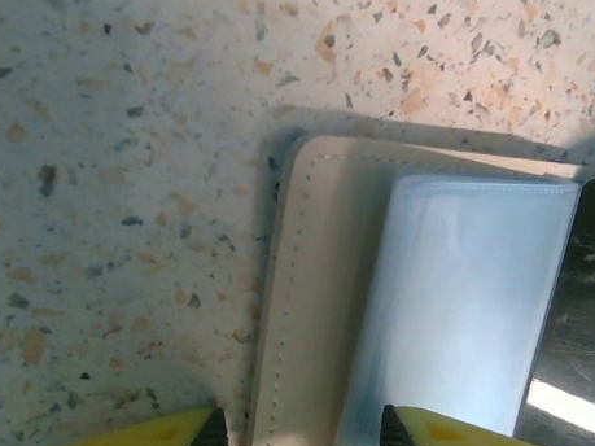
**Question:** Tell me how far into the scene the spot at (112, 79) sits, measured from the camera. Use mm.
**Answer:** ~70 millimetres.

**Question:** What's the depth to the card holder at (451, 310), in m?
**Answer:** ~0.103 metres.

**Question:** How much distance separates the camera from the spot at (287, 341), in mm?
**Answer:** ~93 millimetres.

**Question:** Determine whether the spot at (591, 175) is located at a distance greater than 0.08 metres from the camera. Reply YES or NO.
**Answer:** YES.

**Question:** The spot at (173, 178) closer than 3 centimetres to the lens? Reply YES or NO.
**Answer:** NO.

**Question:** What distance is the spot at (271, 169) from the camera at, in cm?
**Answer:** ~8.4 centimetres.

